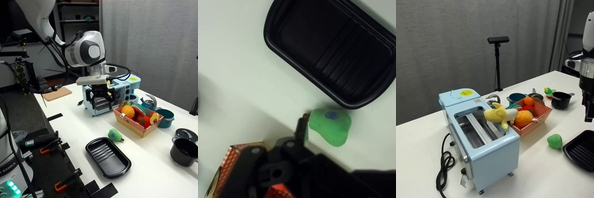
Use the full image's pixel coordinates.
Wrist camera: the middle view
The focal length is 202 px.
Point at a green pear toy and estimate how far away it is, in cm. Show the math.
Position in the image: (331, 126)
Endpoints: (324, 140), (333, 109)
Apparent size = √((333 − 324)² + (140 − 109)²) = 32 px
Real size ≈ 6.0 cm
Distance from the camera = focal length × real size / apparent size = 202 × 6.0 / 32 = 37.9 cm
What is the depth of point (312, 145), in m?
0.44
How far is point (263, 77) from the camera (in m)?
0.43
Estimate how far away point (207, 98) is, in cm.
46.2
